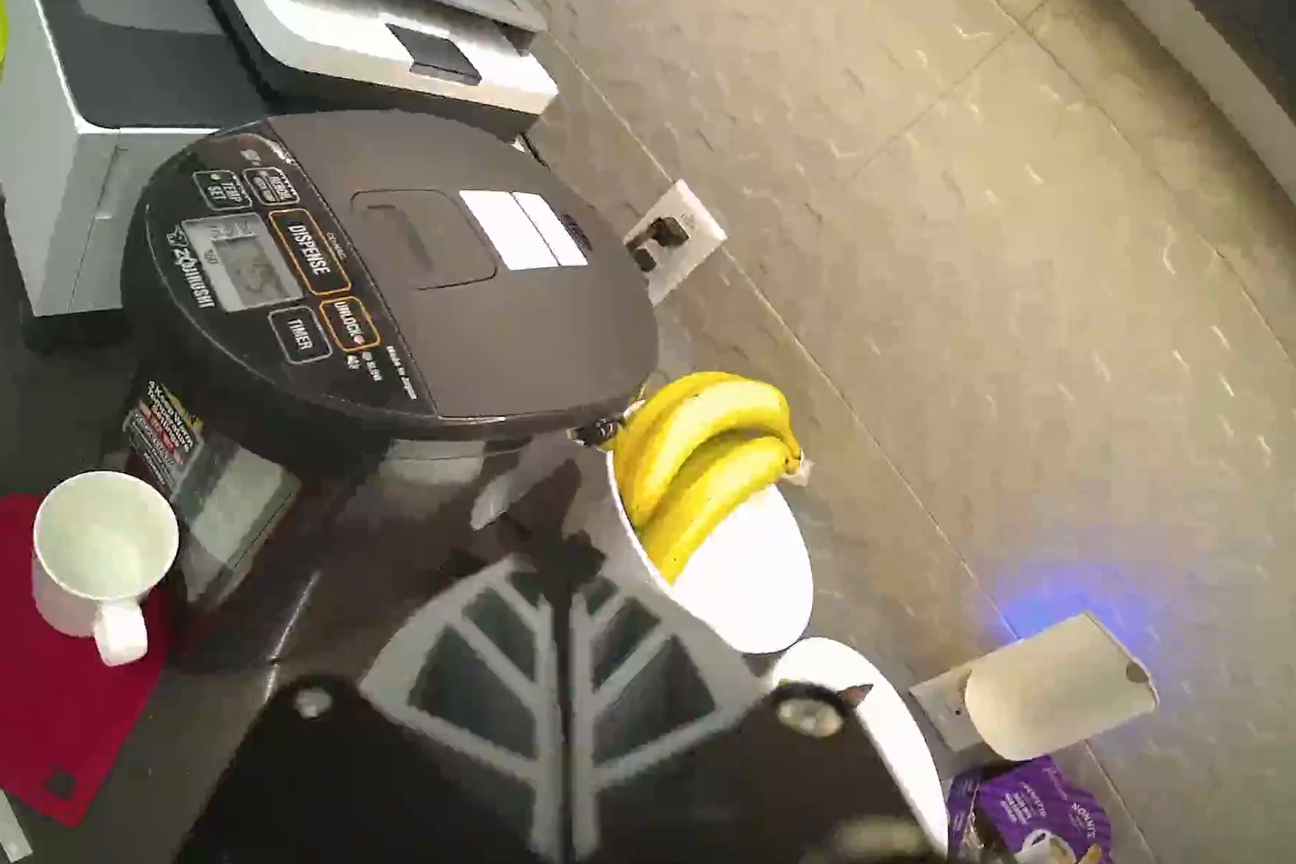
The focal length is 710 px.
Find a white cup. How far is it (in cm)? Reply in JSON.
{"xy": [103, 526], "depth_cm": 40.1}
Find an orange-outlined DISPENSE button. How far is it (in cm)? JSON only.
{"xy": [297, 230], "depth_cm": 28.1}
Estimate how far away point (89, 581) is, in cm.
36.9
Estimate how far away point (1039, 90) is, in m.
0.488
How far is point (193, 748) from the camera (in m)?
0.425
